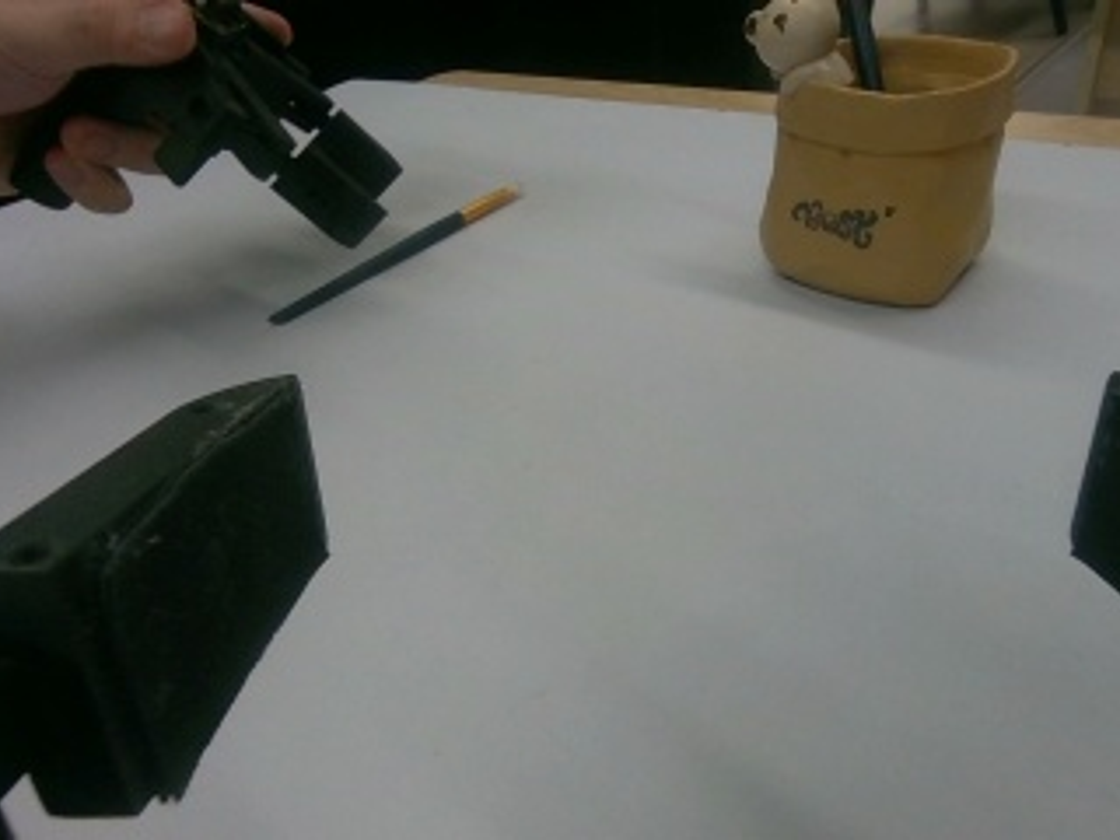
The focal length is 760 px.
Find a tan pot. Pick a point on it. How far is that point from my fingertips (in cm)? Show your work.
Where the fingertips would meet: pixel (703, 477), depth: about 11.2 cm
Tan pot: pixel (894, 173), depth: about 24.8 cm
Forward = object depth - fingertip depth = 24.8 - 11.2 = 13.6 cm
Right of the fingertips: about 7.4 cm
Down from the fingertips: about -9.0 cm
Distance = sqrt(forward^2 + right^2 + down^2) = sqrt(13.6^2 + 7.4^2 + (-9.0)^2) = 17.9 cm
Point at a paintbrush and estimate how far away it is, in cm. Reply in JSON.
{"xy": [390, 260], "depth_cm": 36.9}
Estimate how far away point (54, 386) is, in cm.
32.4
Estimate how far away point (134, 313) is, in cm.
37.4
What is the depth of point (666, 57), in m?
1.47
